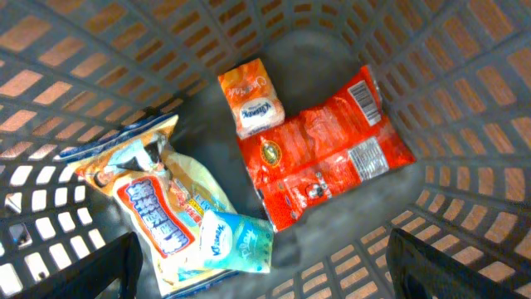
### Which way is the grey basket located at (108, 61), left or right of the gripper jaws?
left

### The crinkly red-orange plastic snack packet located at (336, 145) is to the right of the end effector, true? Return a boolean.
true

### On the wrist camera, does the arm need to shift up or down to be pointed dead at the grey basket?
up

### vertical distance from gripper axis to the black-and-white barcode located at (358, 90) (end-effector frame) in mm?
up by 4 millimetres

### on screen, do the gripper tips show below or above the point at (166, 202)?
below

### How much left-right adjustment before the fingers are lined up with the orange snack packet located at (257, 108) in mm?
left by 9 millimetres

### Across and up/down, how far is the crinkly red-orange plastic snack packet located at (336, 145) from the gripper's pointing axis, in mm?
right by 72 millimetres, then down by 46 millimetres

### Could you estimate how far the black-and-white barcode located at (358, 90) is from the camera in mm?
281 millimetres

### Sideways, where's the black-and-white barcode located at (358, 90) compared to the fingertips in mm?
right by 97 millimetres

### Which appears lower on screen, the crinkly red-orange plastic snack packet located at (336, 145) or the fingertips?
the fingertips

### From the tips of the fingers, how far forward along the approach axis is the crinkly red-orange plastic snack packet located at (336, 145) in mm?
181 millimetres

